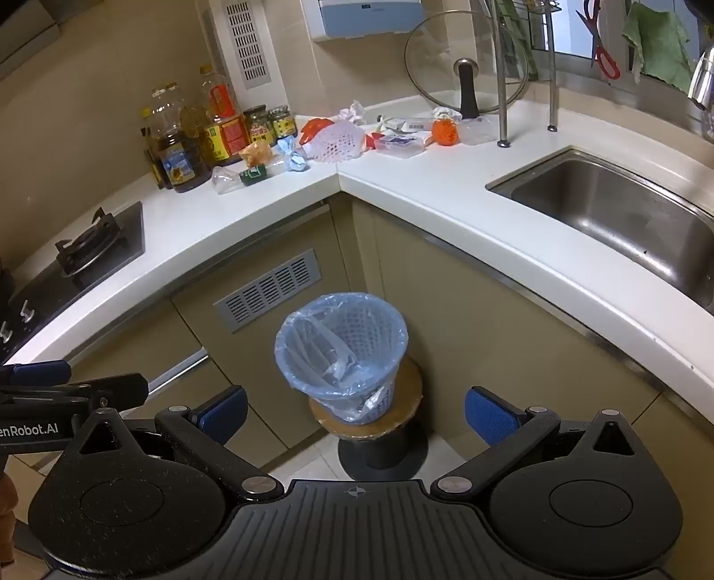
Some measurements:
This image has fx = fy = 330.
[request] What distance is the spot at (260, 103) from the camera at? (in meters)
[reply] 0.804 meters
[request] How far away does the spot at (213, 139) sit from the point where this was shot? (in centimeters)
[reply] 73.6 centimeters
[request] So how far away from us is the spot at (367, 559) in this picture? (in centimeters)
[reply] 3.9 centimeters
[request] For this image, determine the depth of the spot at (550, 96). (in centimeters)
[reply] 59.2 centimeters
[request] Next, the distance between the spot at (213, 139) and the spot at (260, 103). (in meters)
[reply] 0.190 meters
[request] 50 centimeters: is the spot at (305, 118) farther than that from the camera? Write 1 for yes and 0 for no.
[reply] 1
